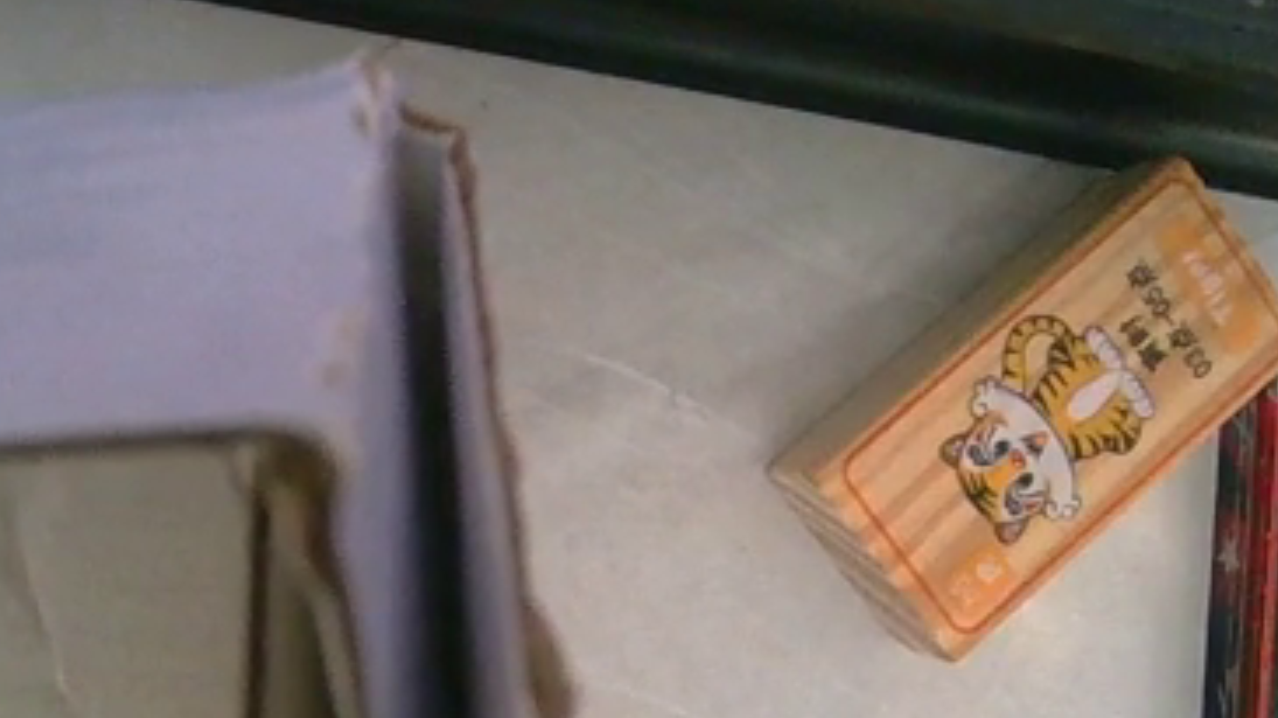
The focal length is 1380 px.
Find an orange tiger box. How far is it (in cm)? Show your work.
Pixel: (1129, 327)
Edge pixels: (848, 574), (1237, 241)
Span in pixels = √((1237 - 848)² + (574 - 241)²) = 512 px
True span ≈ 6.1 cm
Depth = focal length · true span / span in pixels = 1380 · 6.1 / 512 = 16.4 cm
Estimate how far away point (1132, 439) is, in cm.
16.2
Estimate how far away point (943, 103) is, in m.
0.164
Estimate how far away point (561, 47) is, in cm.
15.8
